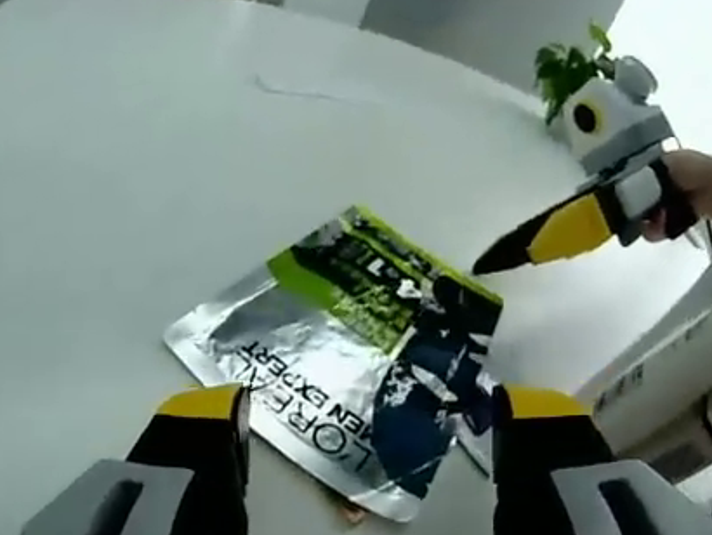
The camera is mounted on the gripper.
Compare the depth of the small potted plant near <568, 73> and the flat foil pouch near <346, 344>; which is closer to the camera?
the flat foil pouch
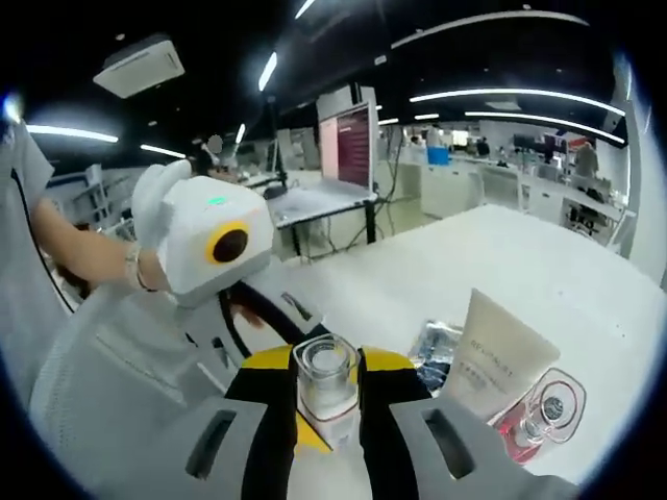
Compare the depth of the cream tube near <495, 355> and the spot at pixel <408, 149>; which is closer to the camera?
the cream tube near <495, 355>
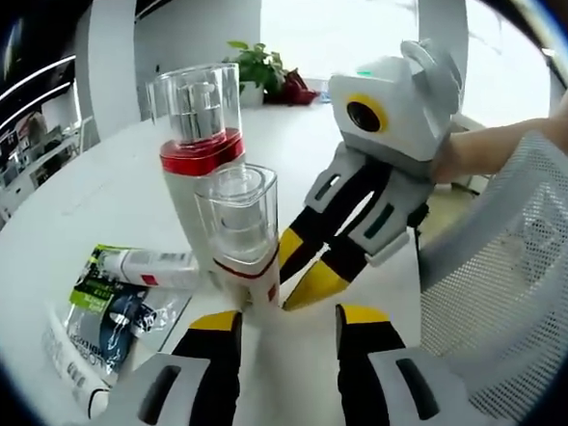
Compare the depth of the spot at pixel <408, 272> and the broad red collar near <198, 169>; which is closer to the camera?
the broad red collar near <198, 169>
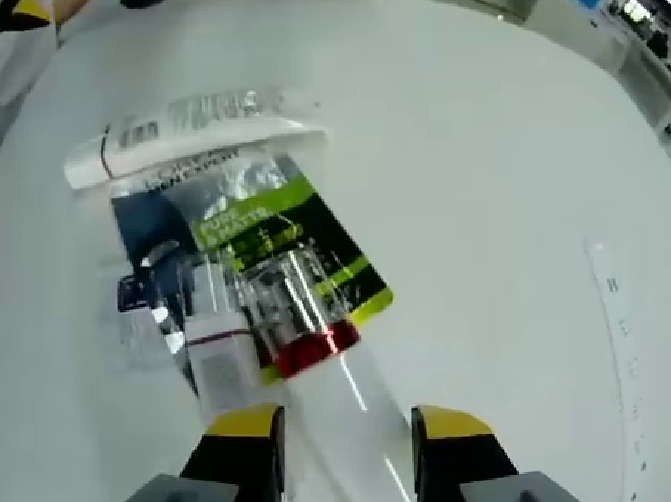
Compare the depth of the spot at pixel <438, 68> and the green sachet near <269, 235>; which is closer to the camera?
the green sachet near <269, 235>
